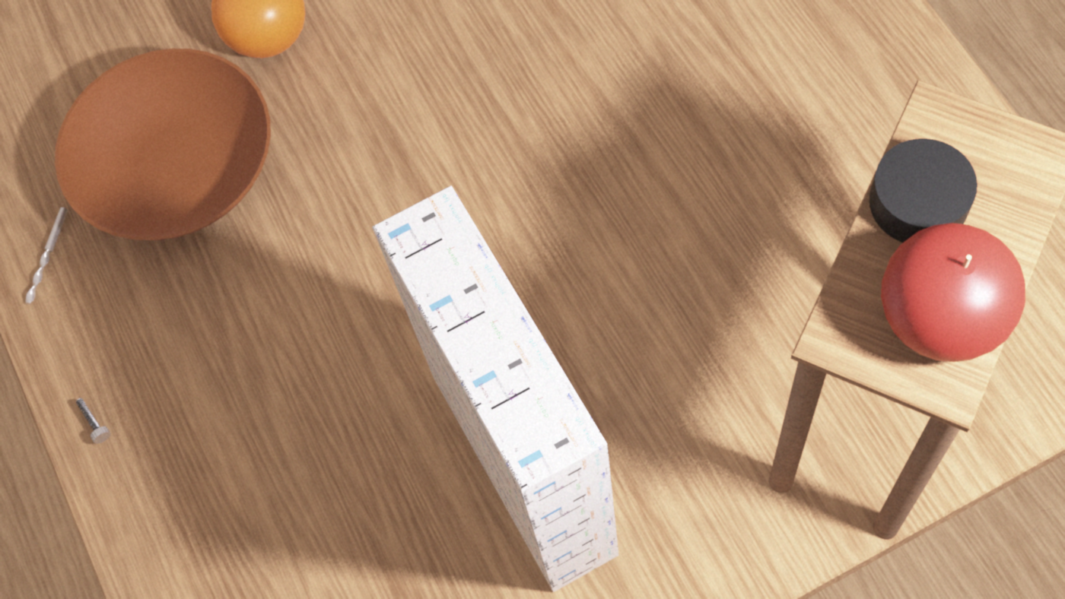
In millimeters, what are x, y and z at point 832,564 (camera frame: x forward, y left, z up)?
(1038, -216, -191)

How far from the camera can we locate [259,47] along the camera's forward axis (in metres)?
1.21

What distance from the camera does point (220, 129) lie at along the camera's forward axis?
4.004 feet

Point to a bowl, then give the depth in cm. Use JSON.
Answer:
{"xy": [163, 144], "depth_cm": 122.0}

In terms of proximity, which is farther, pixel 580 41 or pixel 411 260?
pixel 580 41

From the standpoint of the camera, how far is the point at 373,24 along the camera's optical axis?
1256mm

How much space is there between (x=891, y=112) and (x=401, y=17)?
0.42m

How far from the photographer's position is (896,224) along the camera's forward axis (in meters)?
0.80

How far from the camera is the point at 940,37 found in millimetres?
1205

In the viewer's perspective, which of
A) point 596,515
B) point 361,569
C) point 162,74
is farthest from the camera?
point 162,74

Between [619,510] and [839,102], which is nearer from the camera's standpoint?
[619,510]

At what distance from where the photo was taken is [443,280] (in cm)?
85.7

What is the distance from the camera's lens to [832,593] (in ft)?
6.18

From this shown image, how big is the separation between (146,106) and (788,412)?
629 millimetres

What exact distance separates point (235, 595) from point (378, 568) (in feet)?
0.35

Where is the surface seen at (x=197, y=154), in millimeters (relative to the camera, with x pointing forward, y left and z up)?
(1213, 282, 122)

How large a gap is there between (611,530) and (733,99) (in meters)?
0.41

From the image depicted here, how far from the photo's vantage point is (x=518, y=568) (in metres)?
1.05
